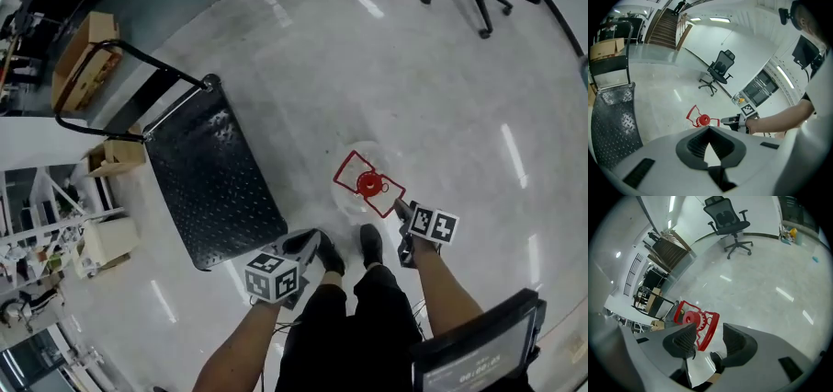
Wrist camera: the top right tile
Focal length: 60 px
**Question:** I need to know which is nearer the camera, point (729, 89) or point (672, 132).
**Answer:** point (672, 132)

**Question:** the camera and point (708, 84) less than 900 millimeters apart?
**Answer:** nope

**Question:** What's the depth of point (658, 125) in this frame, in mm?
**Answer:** 495

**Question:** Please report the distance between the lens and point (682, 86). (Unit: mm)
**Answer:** 1121

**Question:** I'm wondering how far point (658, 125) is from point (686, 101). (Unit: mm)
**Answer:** 556

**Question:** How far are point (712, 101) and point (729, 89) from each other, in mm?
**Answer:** 1209

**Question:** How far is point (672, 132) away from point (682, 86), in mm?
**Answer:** 870

